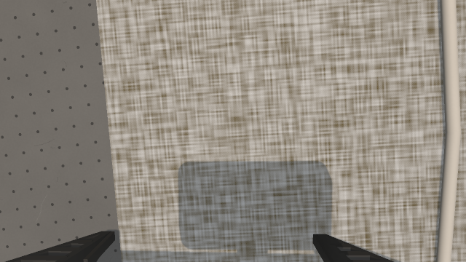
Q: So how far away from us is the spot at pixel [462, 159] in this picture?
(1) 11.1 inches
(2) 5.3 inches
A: (2) 5.3 inches
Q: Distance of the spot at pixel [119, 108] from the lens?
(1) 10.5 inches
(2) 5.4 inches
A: (2) 5.4 inches
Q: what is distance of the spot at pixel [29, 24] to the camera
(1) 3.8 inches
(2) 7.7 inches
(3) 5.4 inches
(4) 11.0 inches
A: (3) 5.4 inches
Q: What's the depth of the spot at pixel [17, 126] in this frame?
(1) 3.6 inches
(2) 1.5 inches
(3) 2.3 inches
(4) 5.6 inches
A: (4) 5.6 inches
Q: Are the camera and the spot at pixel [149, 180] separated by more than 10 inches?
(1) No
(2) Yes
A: (1) No
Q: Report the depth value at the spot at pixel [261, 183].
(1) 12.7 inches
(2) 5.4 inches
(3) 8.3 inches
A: (2) 5.4 inches
